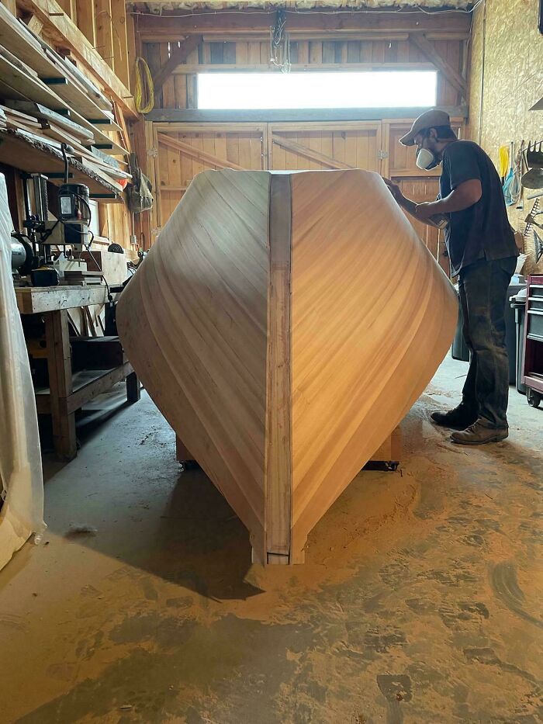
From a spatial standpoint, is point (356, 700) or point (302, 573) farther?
point (302, 573)

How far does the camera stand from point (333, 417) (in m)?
1.40

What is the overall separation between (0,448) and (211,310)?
31.7 inches

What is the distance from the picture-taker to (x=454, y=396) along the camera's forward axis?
144 inches

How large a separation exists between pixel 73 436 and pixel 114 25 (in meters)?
6.20

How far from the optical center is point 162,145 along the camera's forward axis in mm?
7273

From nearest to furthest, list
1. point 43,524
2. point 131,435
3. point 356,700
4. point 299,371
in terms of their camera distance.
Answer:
1. point 356,700
2. point 299,371
3. point 43,524
4. point 131,435

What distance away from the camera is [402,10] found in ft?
22.7

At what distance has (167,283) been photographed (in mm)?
1867

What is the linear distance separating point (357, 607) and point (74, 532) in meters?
0.99

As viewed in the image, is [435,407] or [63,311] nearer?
[63,311]

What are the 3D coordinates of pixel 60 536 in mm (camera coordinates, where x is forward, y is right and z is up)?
(1665, -715, -590)

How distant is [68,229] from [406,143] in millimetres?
1994

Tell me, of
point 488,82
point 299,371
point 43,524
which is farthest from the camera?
point 488,82

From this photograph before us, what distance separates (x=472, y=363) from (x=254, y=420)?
1874mm

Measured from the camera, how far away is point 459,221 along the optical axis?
262 cm

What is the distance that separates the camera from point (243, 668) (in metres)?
1.08

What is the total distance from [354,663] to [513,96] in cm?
641

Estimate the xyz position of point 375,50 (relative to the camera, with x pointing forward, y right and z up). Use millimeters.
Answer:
(7203, 1526, 4561)

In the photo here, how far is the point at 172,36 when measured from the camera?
707 cm

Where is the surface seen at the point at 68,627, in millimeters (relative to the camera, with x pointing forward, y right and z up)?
(1209, -498, -651)

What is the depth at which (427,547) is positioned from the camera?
159 centimetres

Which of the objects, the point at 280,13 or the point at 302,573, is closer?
the point at 302,573
